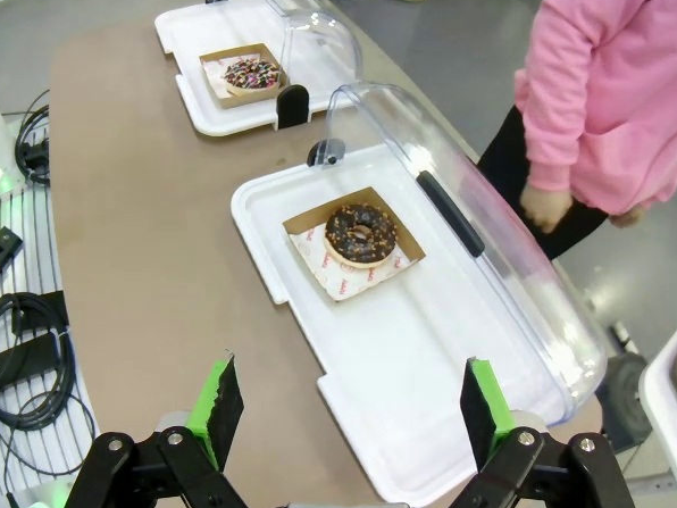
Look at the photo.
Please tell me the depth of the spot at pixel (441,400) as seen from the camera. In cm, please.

I'd say 45.6 cm.

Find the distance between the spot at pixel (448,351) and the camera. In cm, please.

Maybe 49.0 cm.

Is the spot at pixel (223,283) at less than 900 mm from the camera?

yep

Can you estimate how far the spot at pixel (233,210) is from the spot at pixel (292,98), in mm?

It's about 212 mm.

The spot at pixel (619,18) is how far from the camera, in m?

Roughly 0.376 m from the viewpoint.

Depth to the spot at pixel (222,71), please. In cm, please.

Estimated at 68.2 cm.

